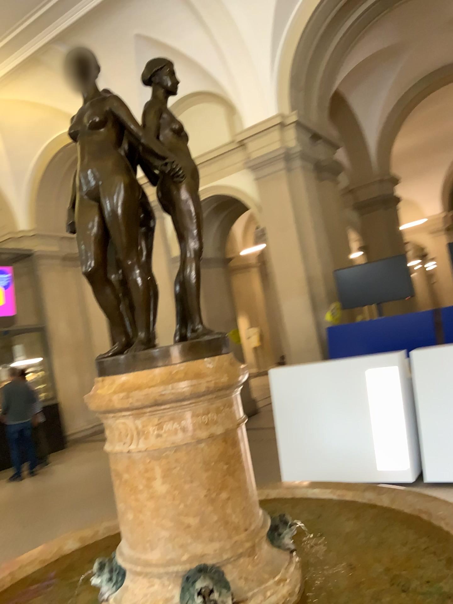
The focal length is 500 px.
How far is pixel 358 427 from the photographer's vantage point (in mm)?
4680

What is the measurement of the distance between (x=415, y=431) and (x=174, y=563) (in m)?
3.47

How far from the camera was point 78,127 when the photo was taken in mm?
1578

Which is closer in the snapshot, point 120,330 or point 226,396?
point 226,396

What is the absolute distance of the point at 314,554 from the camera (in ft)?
5.61

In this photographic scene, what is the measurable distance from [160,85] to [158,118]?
5.3 inches

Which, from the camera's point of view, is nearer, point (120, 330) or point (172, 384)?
point (172, 384)

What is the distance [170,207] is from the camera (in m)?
1.64

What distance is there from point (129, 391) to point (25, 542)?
3.98ft

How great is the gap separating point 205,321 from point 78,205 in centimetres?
57

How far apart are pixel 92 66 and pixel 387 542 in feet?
6.35

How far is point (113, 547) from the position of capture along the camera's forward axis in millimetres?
2283

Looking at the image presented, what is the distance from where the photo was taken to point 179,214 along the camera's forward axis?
1.64 m

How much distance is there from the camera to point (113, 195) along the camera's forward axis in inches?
58.9

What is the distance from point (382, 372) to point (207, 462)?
336 centimetres

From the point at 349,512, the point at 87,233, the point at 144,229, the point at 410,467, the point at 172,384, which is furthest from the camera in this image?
the point at 410,467

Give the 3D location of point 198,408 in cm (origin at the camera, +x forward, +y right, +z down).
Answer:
(147, -9, 32)

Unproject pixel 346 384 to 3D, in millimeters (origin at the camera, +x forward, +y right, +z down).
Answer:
(4688, 1111, 784)

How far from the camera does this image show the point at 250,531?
1511 millimetres

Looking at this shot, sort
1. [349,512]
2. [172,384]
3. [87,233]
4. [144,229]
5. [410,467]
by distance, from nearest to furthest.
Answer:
[172,384] < [87,233] < [144,229] < [349,512] < [410,467]

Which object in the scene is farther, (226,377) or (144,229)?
(144,229)

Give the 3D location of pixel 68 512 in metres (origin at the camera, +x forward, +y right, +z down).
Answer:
(2.47, -0.78, 1.04)

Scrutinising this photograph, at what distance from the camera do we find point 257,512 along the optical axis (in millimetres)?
1580
